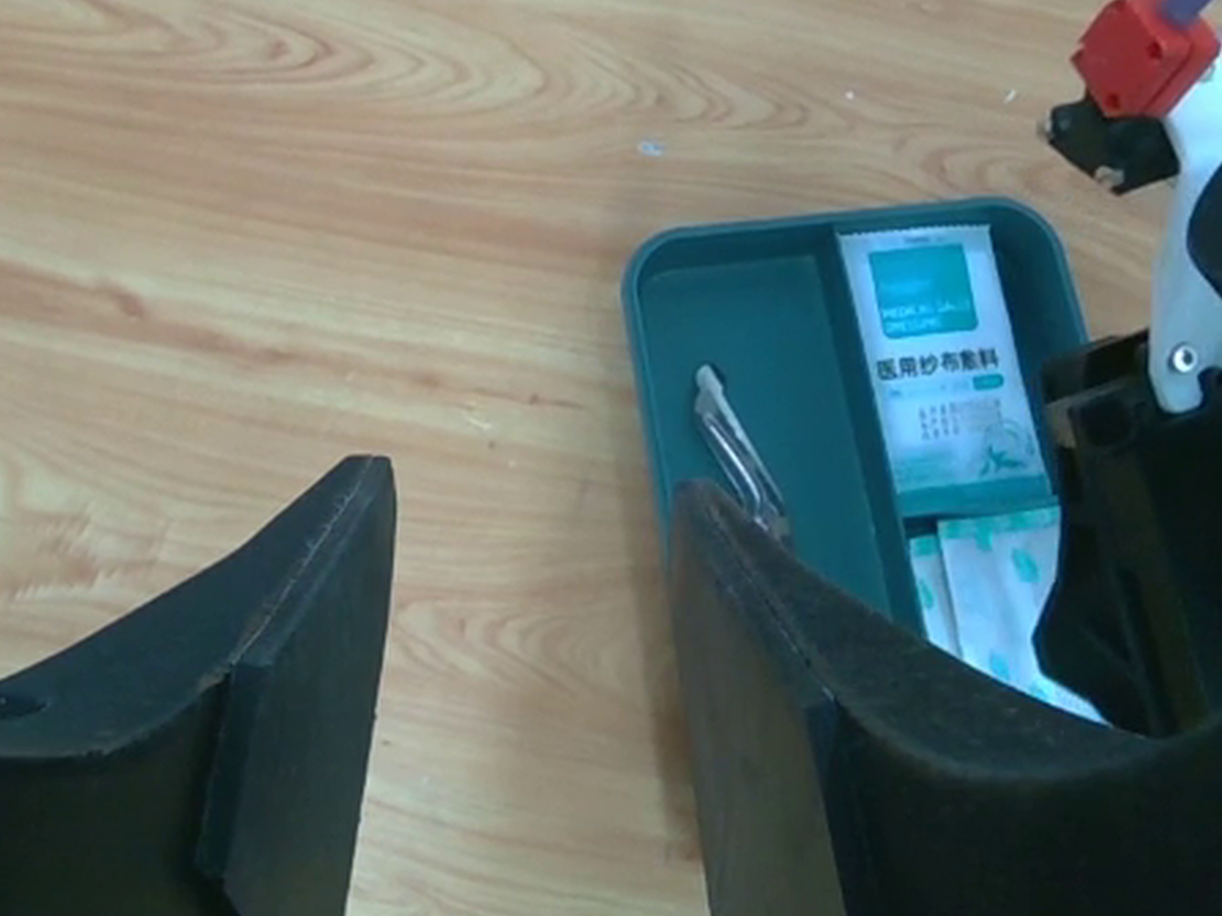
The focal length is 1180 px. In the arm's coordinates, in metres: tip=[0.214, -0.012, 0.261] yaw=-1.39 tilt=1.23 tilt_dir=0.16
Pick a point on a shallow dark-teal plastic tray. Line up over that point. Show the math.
Shallow dark-teal plastic tray: pixel (739, 307)
Spot straight below the gripper: (501, 678)
Error right in the picture ~ 0.083 m
Error up in the picture ~ 0.130 m
Picture right, in the arm's axes = (cos(yaw), sin(yaw)) = (cos(-1.39), sin(-1.39)) = (0.180, -0.984)
Picture up, in the arm's axes = (-sin(yaw), cos(yaw)) = (0.984, 0.180)
Move = error right * picture right + error up * picture up = 0.083 * (0.180, -0.984) + 0.130 * (0.984, 0.180) = (0.143, -0.058) m
Target = tip + move = (0.214, -0.012) + (0.143, -0.058) = (0.357, -0.070) m
Distance to move = sqrt(0.143**2 + (-0.058)**2) = 0.154 m
Lined up to begin with (within 0.02 m)? 0.154 >= 0.02, so no
